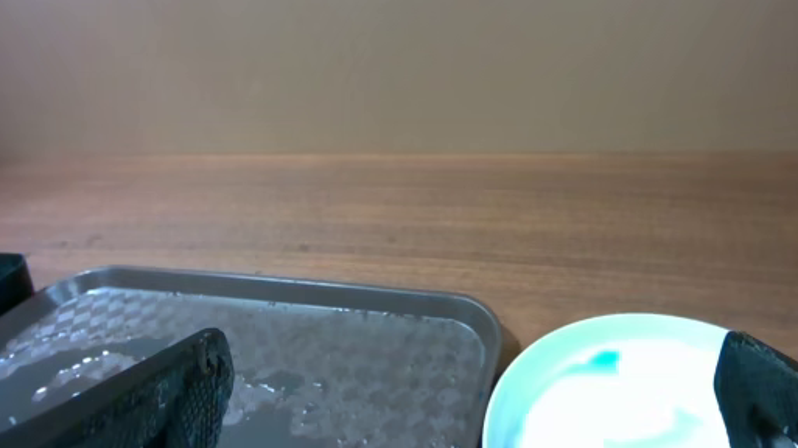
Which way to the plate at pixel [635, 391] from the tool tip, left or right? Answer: Right
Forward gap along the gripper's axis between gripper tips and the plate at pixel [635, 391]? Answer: 14.4 centimeters
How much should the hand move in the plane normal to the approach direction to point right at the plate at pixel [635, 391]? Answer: Right: 9.4 centimeters, then down: 17.1 centimeters
